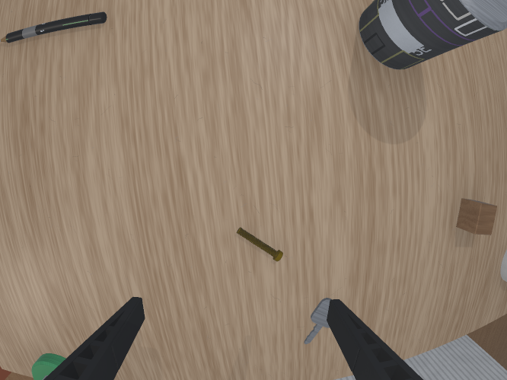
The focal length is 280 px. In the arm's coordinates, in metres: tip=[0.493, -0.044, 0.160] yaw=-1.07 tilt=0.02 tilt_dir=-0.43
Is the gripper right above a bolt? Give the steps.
Bolt: at (260, 244)
Going straight down, the gripper lands at: (234, 234)
Offset right in the picture ~ 0.021 m
Offset up in the picture ~ -0.006 m
Picture right, in the arm's axes = (cos(yaw), sin(yaw)) = (cos(-1.07), sin(-1.07)) = (0.480, -0.877)
Picture up, in the arm's axes = (-sin(yaw), cos(yaw)) = (0.877, 0.480)
Move = offset right * picture right + offset up * picture up = 0.021 * (0.480, -0.877) + (-0.006) * (0.877, 0.480) = (0.005, -0.021) m
New position = tip + move = (0.493, -0.044) + (0.005, -0.021) = (0.498, -0.065) m
Distance to move = sqrt(0.005**2 + (-0.021)**2) = 0.022 m
Lined up (within 0.02 m)? 0.022 >= 0.02, so no
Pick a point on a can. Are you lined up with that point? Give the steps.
Can: at (428, 27)
Going straight down, the gripper lands at: (234, 234)
Offset right in the picture ~ 0.117 m
Offset up in the picture ~ 0.155 m
Picture right, in the arm's axes = (cos(yaw), sin(yaw)) = (cos(-1.07), sin(-1.07)) = (0.480, -0.877)
Picture up, in the arm's axes = (-sin(yaw), cos(yaw)) = (0.877, 0.480)
Move = offset right * picture right + offset up * picture up = 0.117 * (0.480, -0.877) + 0.155 * (0.877, 0.480) = (0.192, -0.028) m
New position = tip + move = (0.493, -0.044) + (0.192, -0.028) = (0.685, -0.072) m
Distance to move = sqrt(0.192**2 + (-0.028)**2) = 0.194 m
Lined up (within 0.02 m)? 0.194 >= 0.02, so no
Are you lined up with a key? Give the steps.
Key: at (319, 318)
Going straight down, the gripper lands at: (234, 234)
Offset right in the picture ~ 0.080 m
Offset up in the picture ~ -0.081 m
Picture right, in the arm's axes = (cos(yaw), sin(yaw)) = (cos(-1.07), sin(-1.07)) = (0.480, -0.877)
Picture up, in the arm's axes = (-sin(yaw), cos(yaw)) = (0.877, 0.480)
Move = offset right * picture right + offset up * picture up = 0.080 * (0.480, -0.877) + (-0.081) * (0.877, 0.480) = (-0.033, -0.109) m
New position = tip + move = (0.493, -0.044) + (-0.033, -0.109) = (0.460, -0.153) m
Distance to move = sqrt((-0.033)**2 + (-0.109)**2) = 0.114 m
Lined up (within 0.02 m)? 0.114 >= 0.02, so no
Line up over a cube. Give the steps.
Cube: at (476, 216)
Going straight down, the gripper lands at: (234, 234)
Offset right in the picture ~ 0.231 m
Offset up in the picture ~ 0.022 m
Picture right, in the arm's axes = (cos(yaw), sin(yaw)) = (cos(-1.07), sin(-1.07)) = (0.480, -0.877)
Picture up, in the arm's axes = (-sin(yaw), cos(yaw)) = (0.877, 0.480)
Move = offset right * picture right + offset up * picture up = 0.231 * (0.480, -0.877) + 0.022 * (0.877, 0.480) = (0.130, -0.192) m
New position = tip + move = (0.493, -0.044) + (0.130, -0.192) = (0.623, -0.236) m
Distance to move = sqrt(0.130**2 + (-0.192)**2) = 0.232 m
Lined up to begin with (within 0.02 m)? 0.232 >= 0.02, so no
